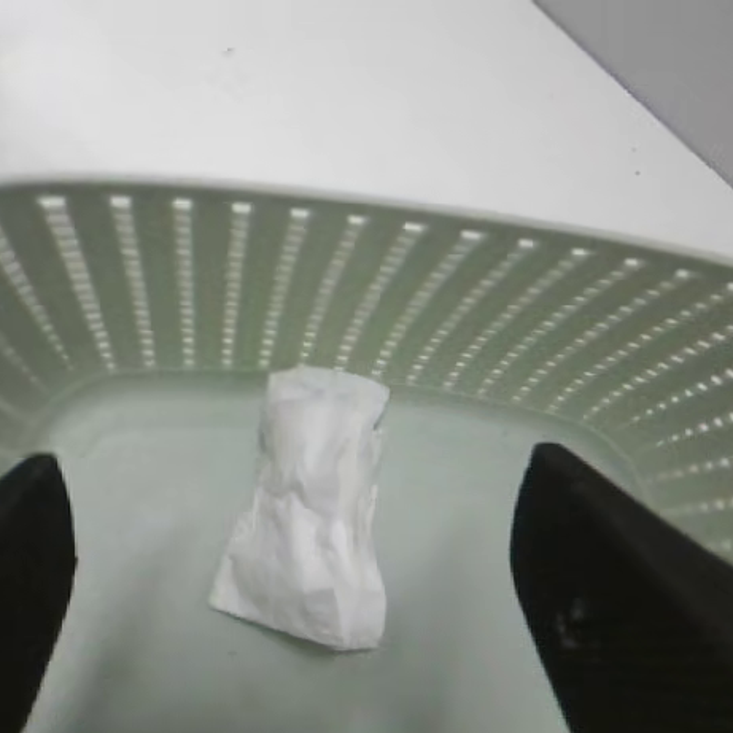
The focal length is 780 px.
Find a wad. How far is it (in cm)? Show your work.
Pixel: (290, 476)
Endpoints: (291, 634), (360, 376)
Size in the image = √((360 - 291)² + (634 - 376)²) = 267 px
True size ≈ 6.9 cm
Distance = focal length × true size / size in the image = 780 × 6.9 / 267 = 20.2 cm
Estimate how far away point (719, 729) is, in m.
0.069
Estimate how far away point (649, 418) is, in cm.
21.4
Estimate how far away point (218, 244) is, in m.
0.155
